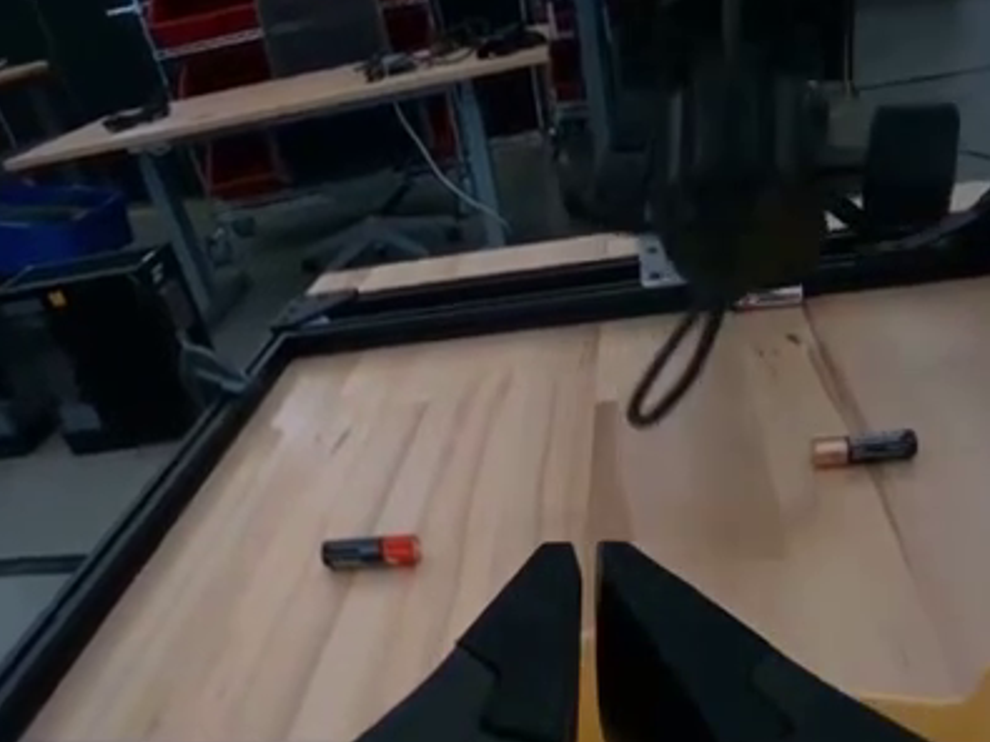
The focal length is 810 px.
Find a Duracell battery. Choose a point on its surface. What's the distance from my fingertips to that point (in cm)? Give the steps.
Where the fingertips would meet: at (579, 580), depth ≈ 11.0 cm
Duracell battery: at (885, 444), depth ≈ 39.8 cm
Ahead = object depth - fingertip depth = 39.8 - 11.0 = 28.8 cm
Right of the fingertips ≈ 17.8 cm
Down from the fingertips ≈ -1.6 cm
Distance = √(ahead² + right² + down²) = √(28.8² + 17.8² + (-1.6)²) = 33.9 cm
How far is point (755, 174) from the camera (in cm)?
29.7
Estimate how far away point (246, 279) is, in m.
3.442
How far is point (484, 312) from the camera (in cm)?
61.6
